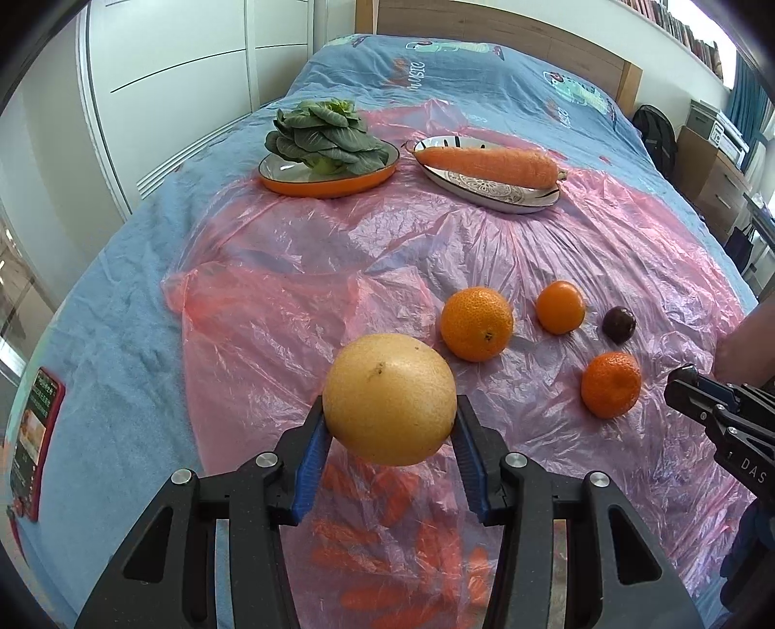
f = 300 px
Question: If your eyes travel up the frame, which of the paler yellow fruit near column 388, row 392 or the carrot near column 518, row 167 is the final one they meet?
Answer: The carrot.

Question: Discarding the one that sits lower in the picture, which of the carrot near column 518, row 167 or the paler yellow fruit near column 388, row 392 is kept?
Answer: The carrot.

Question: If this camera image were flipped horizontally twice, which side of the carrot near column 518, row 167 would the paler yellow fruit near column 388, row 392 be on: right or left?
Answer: Left.

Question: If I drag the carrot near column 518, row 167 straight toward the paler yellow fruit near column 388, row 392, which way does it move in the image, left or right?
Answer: Left.

